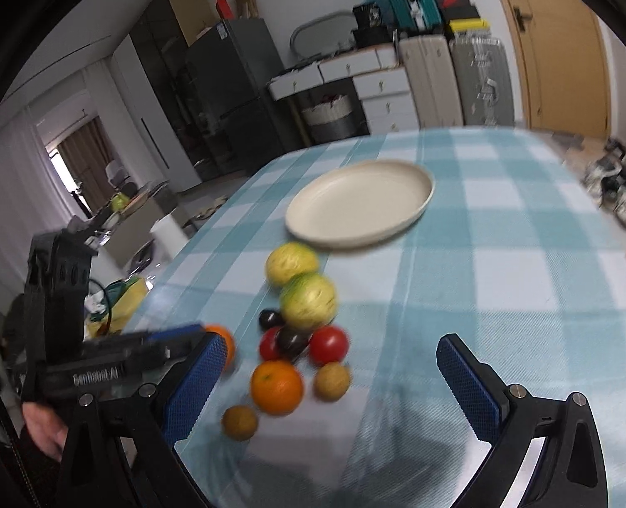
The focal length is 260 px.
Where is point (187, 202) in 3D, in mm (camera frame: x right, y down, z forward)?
(-1746, -731, 3193)

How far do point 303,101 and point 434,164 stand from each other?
2232 millimetres

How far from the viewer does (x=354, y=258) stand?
30.5cm

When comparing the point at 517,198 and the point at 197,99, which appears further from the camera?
the point at 197,99

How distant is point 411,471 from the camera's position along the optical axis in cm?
11.9

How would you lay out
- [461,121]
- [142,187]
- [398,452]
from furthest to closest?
[142,187] > [461,121] > [398,452]

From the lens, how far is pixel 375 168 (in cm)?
43.9

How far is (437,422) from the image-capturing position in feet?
0.459

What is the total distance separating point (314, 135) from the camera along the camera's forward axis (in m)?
2.116

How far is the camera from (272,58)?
2088 mm

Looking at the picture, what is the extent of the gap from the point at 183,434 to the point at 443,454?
0.167m

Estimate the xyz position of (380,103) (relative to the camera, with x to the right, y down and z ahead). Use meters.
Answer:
(0.480, -1.128, 1.616)

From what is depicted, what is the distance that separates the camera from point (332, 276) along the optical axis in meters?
0.298

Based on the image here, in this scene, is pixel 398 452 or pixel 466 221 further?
pixel 466 221

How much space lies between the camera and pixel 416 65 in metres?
1.274

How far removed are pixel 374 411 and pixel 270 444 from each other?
0.094 meters

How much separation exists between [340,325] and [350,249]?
11.0cm

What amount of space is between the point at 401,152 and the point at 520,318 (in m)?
0.445

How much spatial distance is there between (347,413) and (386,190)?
1.080ft

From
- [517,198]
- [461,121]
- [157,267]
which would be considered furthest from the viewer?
[461,121]

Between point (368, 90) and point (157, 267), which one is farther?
point (368, 90)

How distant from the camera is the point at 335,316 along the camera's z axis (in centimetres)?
25.1

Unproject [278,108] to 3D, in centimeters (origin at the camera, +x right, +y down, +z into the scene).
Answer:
(-34.5, -138.9, 214.4)
